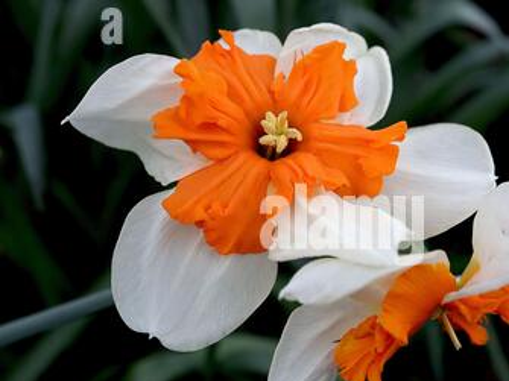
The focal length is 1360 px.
Operator: To pick up the flower center near x=277, y=134, how wide is it across (cm)? Reply in plain English.
Robot: Edge to edge, the flower center near x=277, y=134 spans 1.1 centimetres.
Operator: What is the depth value of the white flower petal near x=347, y=278 (cm)? Reply in plain English.
Robot: The white flower petal near x=347, y=278 lies at roughly 27.6 centimetres from the camera.
